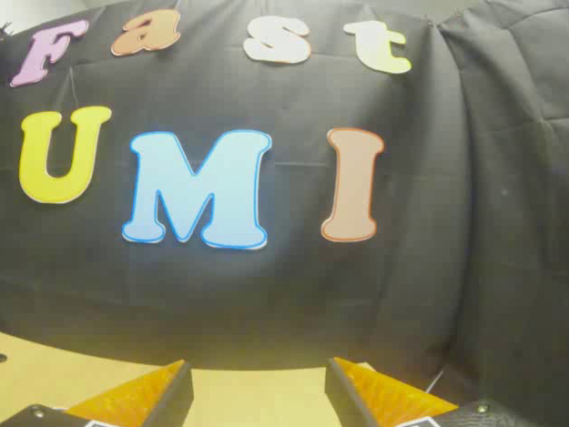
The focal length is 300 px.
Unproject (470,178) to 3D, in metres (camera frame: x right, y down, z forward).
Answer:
(0.613, -0.139, 0.820)

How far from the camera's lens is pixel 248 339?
75.4 cm

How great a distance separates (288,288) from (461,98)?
97.5cm

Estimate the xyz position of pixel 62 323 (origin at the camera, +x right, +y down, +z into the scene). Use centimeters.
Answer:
(-64.3, 35.5, 61.1)

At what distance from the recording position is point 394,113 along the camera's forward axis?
2.837ft

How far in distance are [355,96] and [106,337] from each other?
113.1 centimetres

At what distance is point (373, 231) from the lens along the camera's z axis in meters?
0.830

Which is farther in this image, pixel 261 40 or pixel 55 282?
pixel 261 40

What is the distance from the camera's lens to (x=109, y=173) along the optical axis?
0.696 meters

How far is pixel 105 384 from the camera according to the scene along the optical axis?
0.530 meters

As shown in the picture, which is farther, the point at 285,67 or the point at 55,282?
the point at 285,67

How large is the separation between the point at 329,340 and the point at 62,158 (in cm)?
101.3

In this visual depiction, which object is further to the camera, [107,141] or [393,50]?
[393,50]

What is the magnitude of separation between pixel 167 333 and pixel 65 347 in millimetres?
347

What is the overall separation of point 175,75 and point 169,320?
0.815m

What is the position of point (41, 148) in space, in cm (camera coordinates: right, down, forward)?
(-70.7, -23.6, 62.2)

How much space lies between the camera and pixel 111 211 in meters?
0.698

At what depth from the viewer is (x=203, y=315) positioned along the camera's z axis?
737mm

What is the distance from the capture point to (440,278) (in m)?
0.804

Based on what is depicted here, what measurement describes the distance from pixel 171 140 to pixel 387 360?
0.996 metres

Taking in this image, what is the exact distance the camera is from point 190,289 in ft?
2.405
